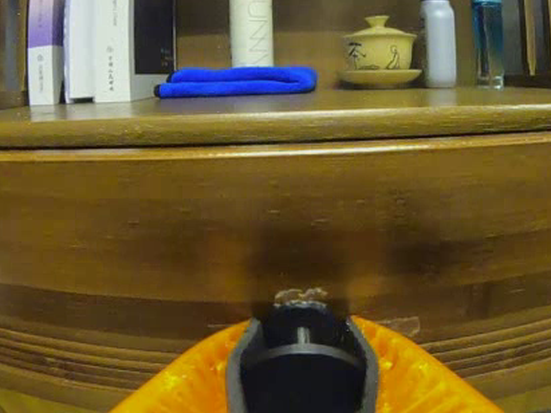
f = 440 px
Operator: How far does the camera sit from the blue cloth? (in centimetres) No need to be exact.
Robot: Roughly 37 cm
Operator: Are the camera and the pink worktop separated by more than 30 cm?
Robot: No pink worktop visible
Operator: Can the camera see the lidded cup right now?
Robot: Yes
